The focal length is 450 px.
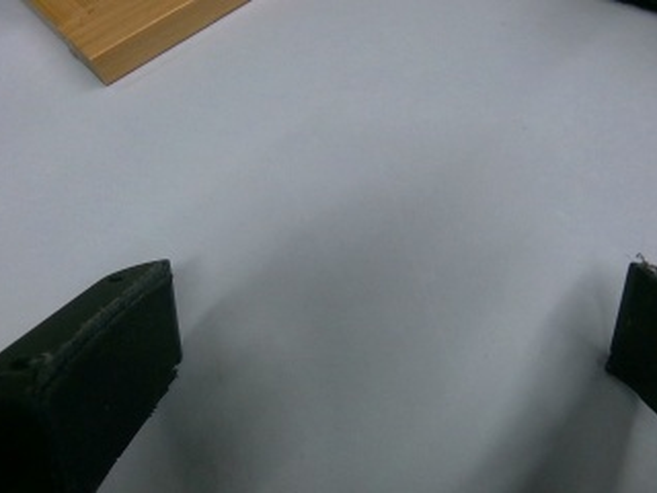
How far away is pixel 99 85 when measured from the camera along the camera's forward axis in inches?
5.42

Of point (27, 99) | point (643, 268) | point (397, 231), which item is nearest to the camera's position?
point (643, 268)

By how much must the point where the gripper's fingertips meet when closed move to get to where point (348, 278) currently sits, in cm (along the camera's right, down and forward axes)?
(-1.2, -0.1, -1.6)

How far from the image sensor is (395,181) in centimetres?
10.7

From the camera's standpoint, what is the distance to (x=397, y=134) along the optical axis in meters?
0.117

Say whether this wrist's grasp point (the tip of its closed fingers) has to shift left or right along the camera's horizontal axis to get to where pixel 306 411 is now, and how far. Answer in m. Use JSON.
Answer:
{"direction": "left", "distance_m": 0.021}

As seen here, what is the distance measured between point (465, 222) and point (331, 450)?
5.8 cm

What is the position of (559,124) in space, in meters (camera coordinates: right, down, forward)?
(0.061, -0.032, 0.114)

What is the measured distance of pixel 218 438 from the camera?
0.281 feet

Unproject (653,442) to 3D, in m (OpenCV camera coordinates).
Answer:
(0.062, 0.037, 0.080)

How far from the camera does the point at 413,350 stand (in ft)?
0.339

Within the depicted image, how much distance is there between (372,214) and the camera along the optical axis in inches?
4.04

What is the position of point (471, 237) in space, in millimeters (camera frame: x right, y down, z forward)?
(32, -2, 99)

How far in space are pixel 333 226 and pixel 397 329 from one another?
29 millimetres

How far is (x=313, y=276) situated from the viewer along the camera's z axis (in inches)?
3.84

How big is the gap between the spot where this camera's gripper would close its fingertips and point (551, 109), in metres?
0.063

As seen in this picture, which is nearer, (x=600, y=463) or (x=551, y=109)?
(x=600, y=463)

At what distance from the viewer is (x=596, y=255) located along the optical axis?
0.313 feet

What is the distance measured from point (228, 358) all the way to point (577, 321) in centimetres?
7.3

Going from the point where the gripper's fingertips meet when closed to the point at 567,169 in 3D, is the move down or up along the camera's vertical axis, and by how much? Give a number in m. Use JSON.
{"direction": "up", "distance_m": 0.027}

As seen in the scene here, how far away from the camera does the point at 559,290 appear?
93 millimetres

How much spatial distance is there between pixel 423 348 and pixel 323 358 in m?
0.027

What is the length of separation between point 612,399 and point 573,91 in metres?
0.083

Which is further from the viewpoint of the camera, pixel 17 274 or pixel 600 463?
pixel 17 274

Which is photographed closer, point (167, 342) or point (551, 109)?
point (167, 342)

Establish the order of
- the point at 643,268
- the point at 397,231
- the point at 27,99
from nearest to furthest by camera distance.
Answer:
the point at 643,268
the point at 397,231
the point at 27,99
